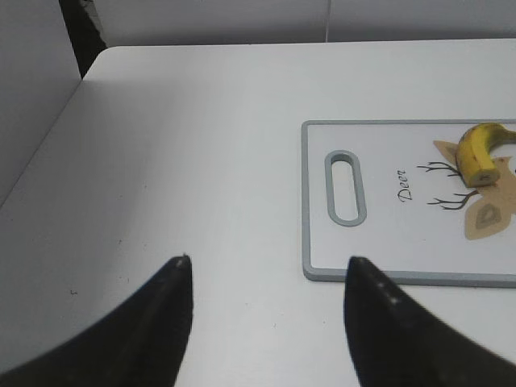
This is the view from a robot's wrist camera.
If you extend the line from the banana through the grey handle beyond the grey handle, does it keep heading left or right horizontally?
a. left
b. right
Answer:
a
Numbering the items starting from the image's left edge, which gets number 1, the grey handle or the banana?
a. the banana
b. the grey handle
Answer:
b
